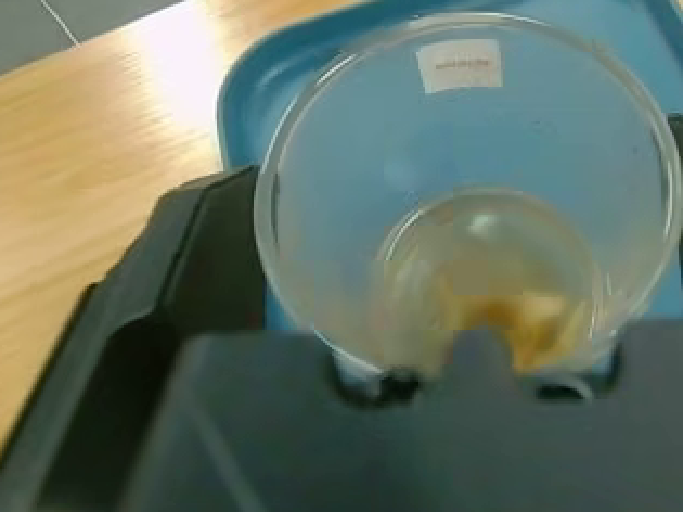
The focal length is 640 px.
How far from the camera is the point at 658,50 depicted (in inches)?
8.29

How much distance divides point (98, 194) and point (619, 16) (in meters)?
0.204

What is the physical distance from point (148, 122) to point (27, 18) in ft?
4.676

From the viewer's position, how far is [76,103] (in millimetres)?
277

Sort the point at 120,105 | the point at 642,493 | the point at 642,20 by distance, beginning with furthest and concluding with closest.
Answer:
the point at 120,105 > the point at 642,20 > the point at 642,493

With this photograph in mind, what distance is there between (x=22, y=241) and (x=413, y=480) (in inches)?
9.52

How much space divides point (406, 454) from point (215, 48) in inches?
9.65

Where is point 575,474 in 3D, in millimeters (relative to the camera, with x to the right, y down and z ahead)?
(17, 16, 46)

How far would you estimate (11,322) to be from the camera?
0.247 metres

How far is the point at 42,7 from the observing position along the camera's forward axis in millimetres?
1479

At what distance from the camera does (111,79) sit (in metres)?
0.277

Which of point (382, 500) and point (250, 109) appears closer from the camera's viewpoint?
point (382, 500)

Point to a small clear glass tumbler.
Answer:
(469, 189)

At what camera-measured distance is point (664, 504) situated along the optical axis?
43mm

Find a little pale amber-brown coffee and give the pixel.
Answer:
(508, 313)

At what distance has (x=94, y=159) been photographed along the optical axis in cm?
26.4

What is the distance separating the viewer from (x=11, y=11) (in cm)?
150.2

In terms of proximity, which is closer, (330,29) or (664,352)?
(664,352)

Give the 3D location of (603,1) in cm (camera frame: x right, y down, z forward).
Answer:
(9.8, -9.7, 22.4)
